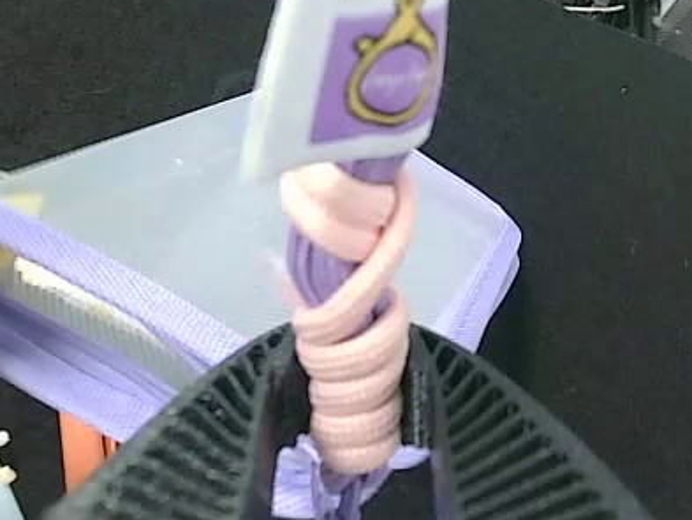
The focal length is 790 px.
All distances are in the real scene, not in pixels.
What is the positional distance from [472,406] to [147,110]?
26.9cm

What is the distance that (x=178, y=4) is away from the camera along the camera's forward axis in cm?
37.6

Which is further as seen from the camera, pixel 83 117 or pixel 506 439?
pixel 83 117

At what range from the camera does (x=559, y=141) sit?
0.37m

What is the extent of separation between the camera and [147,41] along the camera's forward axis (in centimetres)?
36.2

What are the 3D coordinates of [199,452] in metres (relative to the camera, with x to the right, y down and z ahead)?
(-0.017, 0.023, 0.100)

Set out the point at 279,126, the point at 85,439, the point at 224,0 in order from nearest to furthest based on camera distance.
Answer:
the point at 279,126 → the point at 85,439 → the point at 224,0

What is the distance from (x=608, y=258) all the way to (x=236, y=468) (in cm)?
27.8

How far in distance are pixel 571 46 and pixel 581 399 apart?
7.80 inches

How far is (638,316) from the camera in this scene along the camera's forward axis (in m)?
0.33

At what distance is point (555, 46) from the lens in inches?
15.96

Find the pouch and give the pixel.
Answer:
(213,217)

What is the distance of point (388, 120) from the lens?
0.10 meters

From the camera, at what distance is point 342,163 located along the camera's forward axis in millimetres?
101

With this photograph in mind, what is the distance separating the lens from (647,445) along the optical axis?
0.30 metres

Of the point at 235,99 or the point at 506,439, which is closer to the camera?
the point at 506,439

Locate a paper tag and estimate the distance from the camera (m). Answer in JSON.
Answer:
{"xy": [361, 23], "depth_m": 0.086}

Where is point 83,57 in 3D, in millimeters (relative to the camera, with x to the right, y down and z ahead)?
(-111, -87, 351)

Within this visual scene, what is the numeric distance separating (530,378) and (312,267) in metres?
0.21
